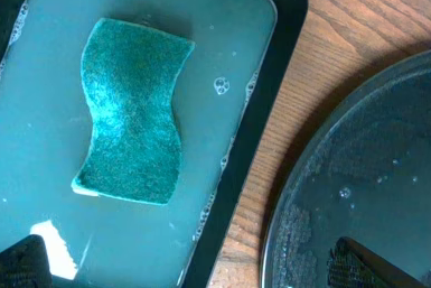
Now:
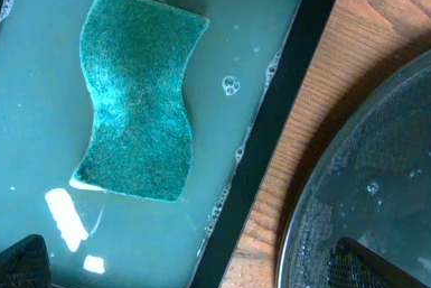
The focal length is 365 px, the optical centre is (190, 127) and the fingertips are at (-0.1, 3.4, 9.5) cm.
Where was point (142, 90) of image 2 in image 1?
[137, 103]
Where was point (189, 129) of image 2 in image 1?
[178, 139]
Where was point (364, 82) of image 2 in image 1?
[332, 97]
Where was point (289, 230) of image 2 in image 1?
[270, 233]
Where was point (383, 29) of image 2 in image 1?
[347, 52]
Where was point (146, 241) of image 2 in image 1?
[139, 244]
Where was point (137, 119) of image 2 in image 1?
[132, 129]
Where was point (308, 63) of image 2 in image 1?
[280, 81]
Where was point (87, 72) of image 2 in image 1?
[88, 88]
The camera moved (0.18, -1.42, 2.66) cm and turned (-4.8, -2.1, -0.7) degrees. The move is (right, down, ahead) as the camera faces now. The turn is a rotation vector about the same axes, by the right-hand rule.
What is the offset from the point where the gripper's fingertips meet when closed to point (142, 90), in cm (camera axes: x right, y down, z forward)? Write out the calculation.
Match in image 1: (137, 103)
Lens distortion: small
Without the rotation = (137, 103) rotated by (4.8, 2.1, 0.7) degrees = (151, 72)
Disparity in y = 72 - 90 = -18 px
Pixels from centre = 72 - 127 = -55 px
Depth = (focal length · move down - pixels from centre · move ahead) / disparity = (365 · (-1.42) - (-55) · 2.66) / (-18) = (-518.3 - (-146.3)) / (-18) = -372 / (-18) = 20.7 cm
Right of the camera = (x - centre x) · depth / focal length = (142 - 190) · 20.7 / 365 = -2.7 cm
Down from the camera = (y - centre y) · depth / focal length = (90 - 127) · 20.7 / 365 = -2.1 cm
Offset = (right, down, depth) - fingertips = (-2.7, -2.1, 20.7) - (-0.1, 3.4, 9.5) = (-2.6, -5.5, 11.2) cm
Is that point where the fingertips would close? no
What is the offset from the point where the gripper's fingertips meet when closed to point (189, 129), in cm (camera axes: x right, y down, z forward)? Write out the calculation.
Match in image 1: (178, 139)
Lens distortion: small
Without the rotation = (178, 139) rotated by (4.8, 2.1, 0.7) degrees = (191, 108)
Disparity in y = 108 - 129 = -21 px
Pixels from centre = 108 - 127 = -19 px
Depth = (focal length · move down - pixels from centre · move ahead) / disparity = (365 · (-1.42) - (-19) · 2.66) / (-21) = (-518.3 - (-50.54)) / (-21) = -467.76 / (-21) = 22.3 cm
Right of the camera = (x - centre x) · depth / focal length = (189 - 190) · 22.3 / 365 = -0.1 cm
Down from the camera = (y - centre y) · depth / focal length = (129 - 127) · 22.3 / 365 = 0.1 cm
Offset = (right, down, depth) - fingertips = (-0.1, 0.1, 22.3) - (-0.1, 3.4, 9.5) = (0.0, -3.3, 12.8) cm
Is that point where the fingertips would close? no
